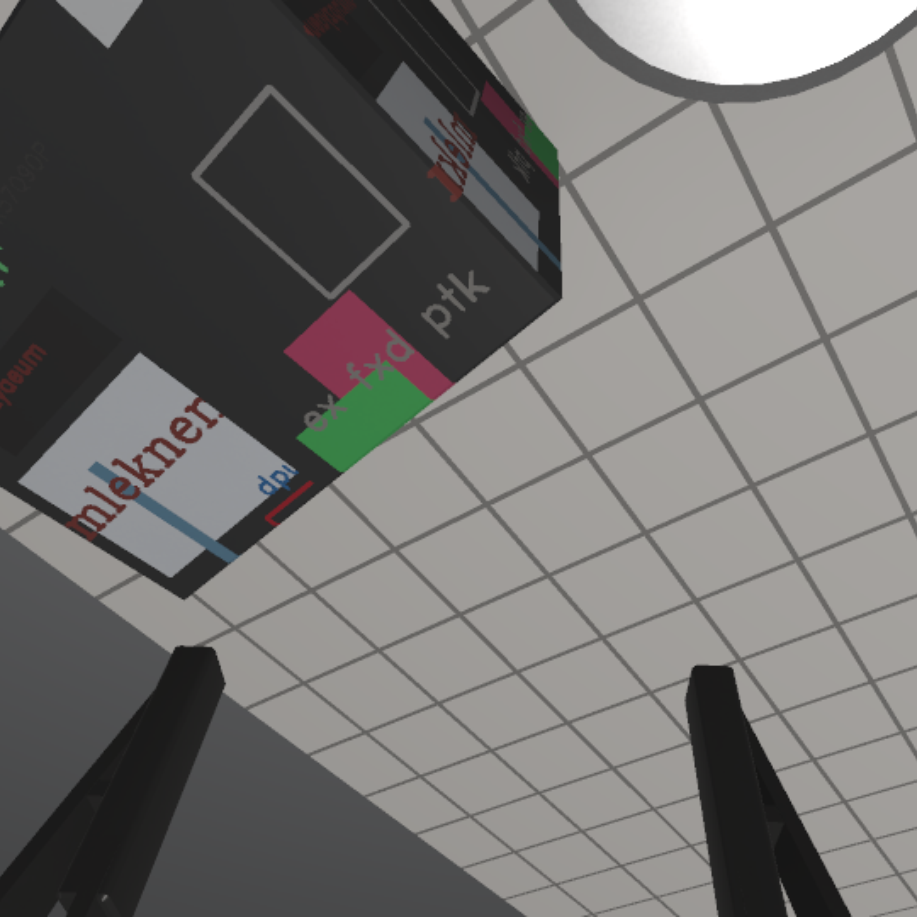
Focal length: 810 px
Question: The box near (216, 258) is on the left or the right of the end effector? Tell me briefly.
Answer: For the box near (216, 258), it's left.

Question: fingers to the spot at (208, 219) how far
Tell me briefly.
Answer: Estimated at 79 mm.

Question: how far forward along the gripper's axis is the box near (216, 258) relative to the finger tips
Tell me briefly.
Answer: The box near (216, 258) is 27 mm ahead.

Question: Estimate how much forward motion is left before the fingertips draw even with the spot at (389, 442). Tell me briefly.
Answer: Looks like 105 mm.

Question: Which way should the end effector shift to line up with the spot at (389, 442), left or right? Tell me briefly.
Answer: Confirmed: left.

